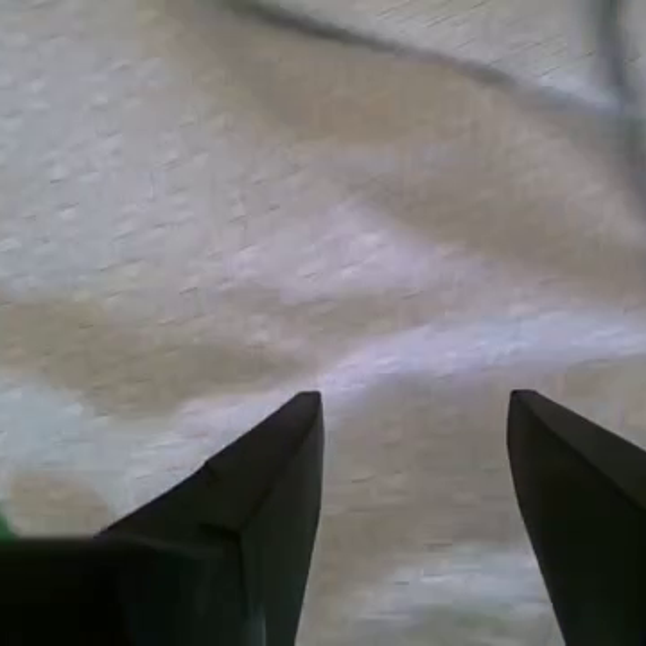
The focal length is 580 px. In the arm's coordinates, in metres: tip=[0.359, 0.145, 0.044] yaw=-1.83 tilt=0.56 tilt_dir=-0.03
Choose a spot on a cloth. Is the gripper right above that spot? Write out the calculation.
Cloth: at (169, 209)
Going straight down, the gripper lands at: (430, 427)
Gap right in the image ~ -0.079 m
Gap up in the image ~ 0.066 m
Image right, in the arm's axes = (cos(yaw), sin(yaw)) = (cos(-1.83), sin(-1.83)) = (-0.256, -0.967)
Image up, in the arm's axes = (-sin(yaw), cos(yaw)) = (0.967, -0.256)
Move = gap right * image right + gap up * image up = -0.079 * (-0.256, -0.967) + 0.066 * (0.967, -0.256) = (0.084, 0.059) m
New position = tip + move = (0.359, 0.145) + (0.084, 0.059) = (0.443, 0.204) m
Length of the move = sqrt(0.084**2 + 0.059**2) = 0.103 m
Lined up (within 0.02 m)? 0.103 >= 0.02, so no
